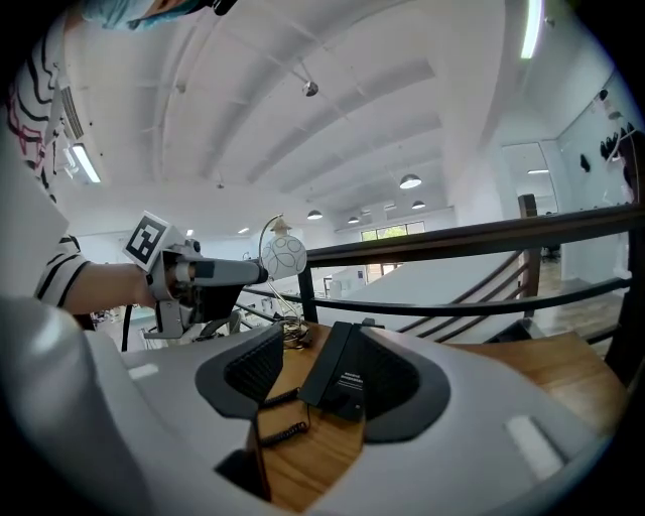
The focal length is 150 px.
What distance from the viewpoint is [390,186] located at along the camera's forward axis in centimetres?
610.9

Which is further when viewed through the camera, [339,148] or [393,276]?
[339,148]

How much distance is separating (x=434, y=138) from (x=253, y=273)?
573.8cm

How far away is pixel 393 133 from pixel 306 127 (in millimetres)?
2365

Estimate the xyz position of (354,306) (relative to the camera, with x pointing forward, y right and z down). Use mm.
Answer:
(600, 137, 215)

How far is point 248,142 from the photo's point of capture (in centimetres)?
318.7

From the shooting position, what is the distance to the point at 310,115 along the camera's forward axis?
2735 millimetres

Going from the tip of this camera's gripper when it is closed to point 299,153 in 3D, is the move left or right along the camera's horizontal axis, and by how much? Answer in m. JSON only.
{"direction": "left", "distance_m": 0.617}

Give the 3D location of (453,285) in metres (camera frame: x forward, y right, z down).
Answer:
(1.467, 1.576, 0.371)

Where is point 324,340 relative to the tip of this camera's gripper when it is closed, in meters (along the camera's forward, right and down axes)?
(0.386, 0.018, 0.247)

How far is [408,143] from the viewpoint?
11.839 ft

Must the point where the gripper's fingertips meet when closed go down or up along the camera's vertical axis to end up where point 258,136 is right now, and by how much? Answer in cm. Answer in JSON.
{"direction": "up", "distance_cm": 299.5}

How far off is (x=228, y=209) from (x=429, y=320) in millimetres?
6207

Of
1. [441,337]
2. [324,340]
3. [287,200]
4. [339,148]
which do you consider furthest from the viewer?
[287,200]

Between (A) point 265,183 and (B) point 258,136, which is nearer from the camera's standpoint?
(B) point 258,136

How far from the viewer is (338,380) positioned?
25.6 cm

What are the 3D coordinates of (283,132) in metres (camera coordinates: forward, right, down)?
(3.152, -0.923, -3.045)

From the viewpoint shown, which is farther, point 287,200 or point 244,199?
point 287,200

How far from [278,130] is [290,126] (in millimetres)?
314

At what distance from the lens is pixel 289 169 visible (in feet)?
15.68

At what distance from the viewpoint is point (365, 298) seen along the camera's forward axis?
2.05m

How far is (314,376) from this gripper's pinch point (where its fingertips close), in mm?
266

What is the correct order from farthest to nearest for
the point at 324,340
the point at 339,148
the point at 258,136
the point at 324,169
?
the point at 324,169 > the point at 339,148 > the point at 258,136 > the point at 324,340

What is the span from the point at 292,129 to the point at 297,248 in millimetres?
4089

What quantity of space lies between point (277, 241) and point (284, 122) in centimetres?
390.9

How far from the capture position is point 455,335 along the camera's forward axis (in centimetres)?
142.9

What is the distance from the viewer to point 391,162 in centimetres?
459.7
